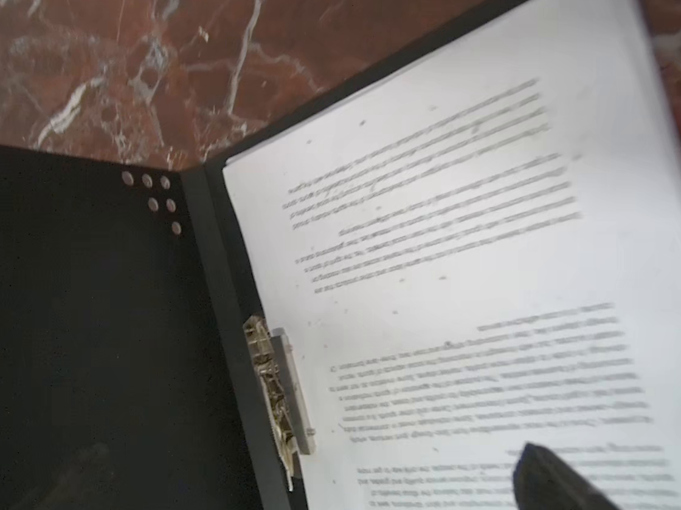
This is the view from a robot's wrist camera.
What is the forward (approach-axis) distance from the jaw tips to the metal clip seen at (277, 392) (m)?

0.13m

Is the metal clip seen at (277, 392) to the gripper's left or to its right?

Left

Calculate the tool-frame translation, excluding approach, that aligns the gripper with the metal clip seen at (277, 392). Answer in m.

Left 0.02m / down 0.12m

